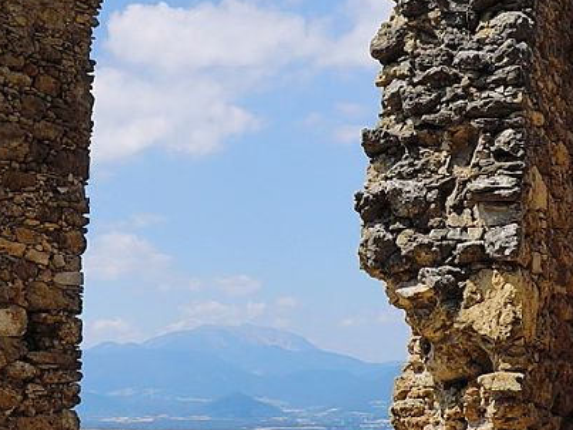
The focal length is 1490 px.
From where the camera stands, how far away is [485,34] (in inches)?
333

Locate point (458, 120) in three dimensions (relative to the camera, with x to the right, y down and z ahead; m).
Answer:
(0.94, -0.53, 8.42)

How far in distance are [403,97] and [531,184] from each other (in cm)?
101

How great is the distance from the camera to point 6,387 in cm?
1072

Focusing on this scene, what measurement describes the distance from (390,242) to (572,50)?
2.08m

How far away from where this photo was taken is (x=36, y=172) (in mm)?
10993

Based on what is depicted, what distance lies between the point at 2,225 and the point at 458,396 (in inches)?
155

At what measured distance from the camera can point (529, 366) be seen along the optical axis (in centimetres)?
820

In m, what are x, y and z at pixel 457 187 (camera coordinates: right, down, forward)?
(0.93, -0.15, 8.37)

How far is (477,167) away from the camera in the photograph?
829 centimetres

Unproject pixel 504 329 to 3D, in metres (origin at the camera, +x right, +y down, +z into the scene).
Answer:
(1.12, 0.60, 7.96)

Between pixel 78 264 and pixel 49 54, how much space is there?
63.7 inches

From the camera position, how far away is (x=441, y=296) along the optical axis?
27.1 feet

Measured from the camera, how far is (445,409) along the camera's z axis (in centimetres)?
849

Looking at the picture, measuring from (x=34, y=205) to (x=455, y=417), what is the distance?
13.0ft

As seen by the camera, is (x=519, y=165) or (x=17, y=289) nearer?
(x=519, y=165)

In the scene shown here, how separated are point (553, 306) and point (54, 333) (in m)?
4.01

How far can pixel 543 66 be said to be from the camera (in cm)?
879

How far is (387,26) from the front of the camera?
909cm
